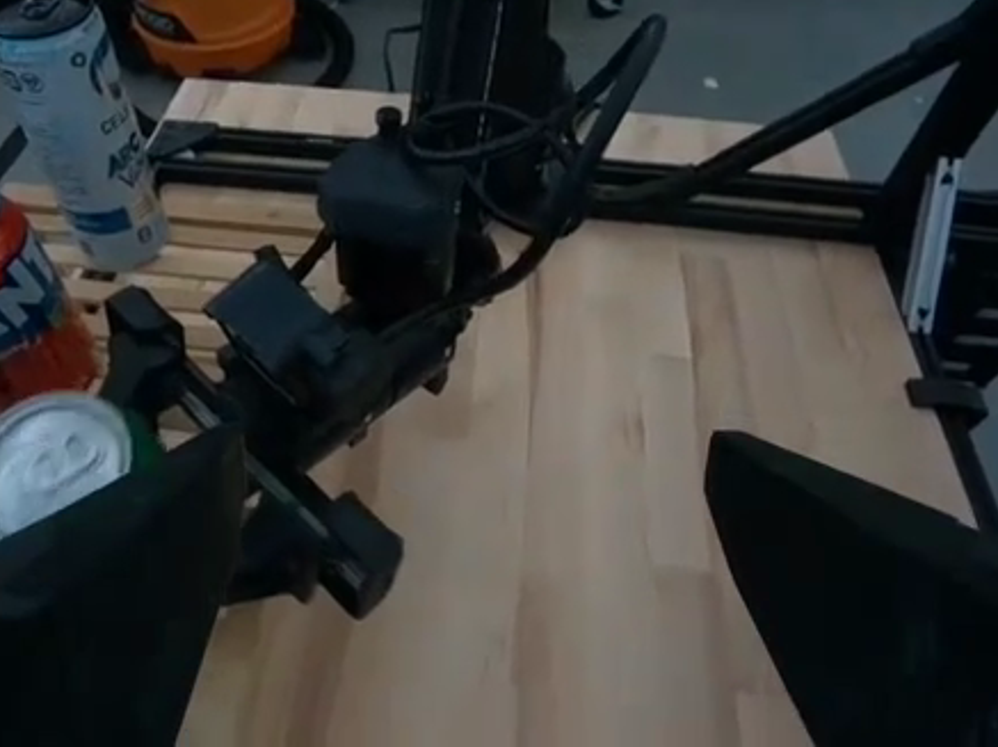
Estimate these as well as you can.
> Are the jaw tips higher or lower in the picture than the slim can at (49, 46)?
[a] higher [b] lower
[b]
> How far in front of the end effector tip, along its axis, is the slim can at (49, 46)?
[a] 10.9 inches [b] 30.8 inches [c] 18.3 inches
[a]
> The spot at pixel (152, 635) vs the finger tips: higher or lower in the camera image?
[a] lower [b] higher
[a]
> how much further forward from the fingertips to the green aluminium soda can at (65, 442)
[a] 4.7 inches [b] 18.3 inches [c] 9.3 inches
[a]
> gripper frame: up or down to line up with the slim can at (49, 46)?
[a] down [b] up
[b]
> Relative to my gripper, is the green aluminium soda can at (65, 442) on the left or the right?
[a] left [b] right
[a]
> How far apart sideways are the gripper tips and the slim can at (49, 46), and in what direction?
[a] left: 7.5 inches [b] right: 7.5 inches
[a]
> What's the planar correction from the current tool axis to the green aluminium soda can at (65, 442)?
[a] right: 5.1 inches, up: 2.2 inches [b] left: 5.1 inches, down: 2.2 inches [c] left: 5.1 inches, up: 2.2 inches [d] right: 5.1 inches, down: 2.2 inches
[b]
